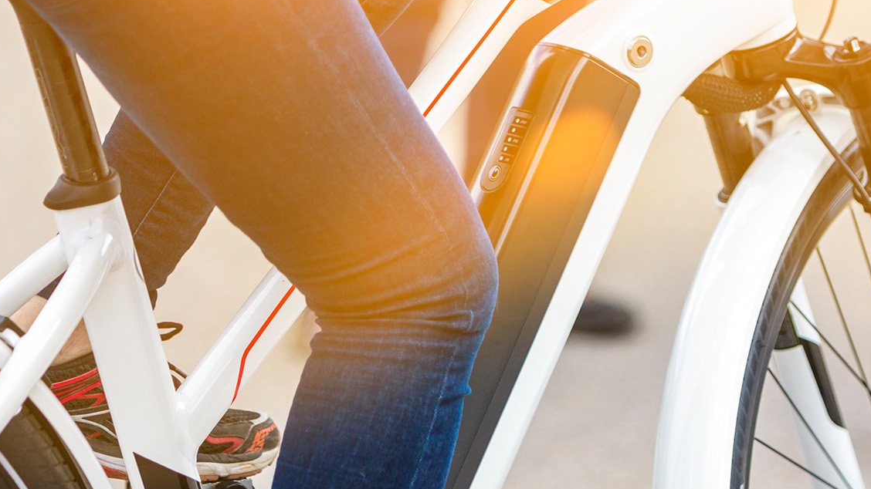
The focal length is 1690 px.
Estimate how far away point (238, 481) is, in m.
1.25
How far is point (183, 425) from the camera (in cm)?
115.7
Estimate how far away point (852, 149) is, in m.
1.29
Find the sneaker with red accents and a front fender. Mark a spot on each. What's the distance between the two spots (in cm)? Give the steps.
Sneaker with red accents: pixel (215, 453), depth ≈ 122.8 cm
Front fender: pixel (726, 363), depth ≈ 119.4 cm
Gap across the image ≈ 37.2 cm
Depth gap = 122.8 - 119.4 = 3.4 cm
Total distance = √(gap across the image² + depth gap²) = √(37.2² + 3.4²) = 37.4 cm
